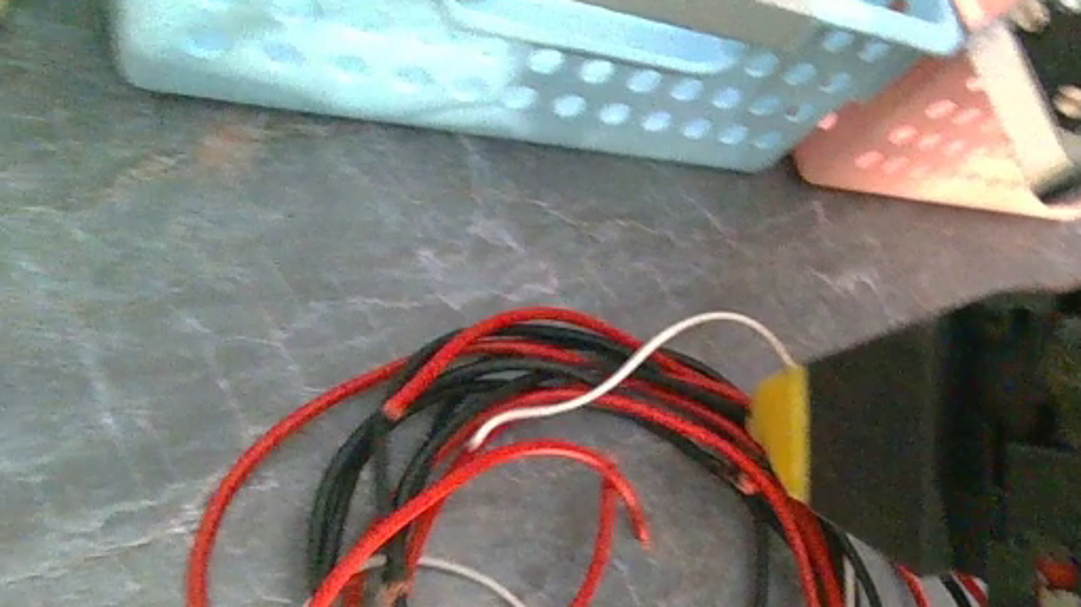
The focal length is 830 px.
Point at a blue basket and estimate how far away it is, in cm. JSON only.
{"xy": [341, 3], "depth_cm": 17.1}
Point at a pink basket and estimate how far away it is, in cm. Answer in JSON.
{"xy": [927, 140], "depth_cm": 28.6}
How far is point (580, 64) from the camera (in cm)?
20.8
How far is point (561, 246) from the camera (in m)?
0.236
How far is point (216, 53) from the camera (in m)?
0.178
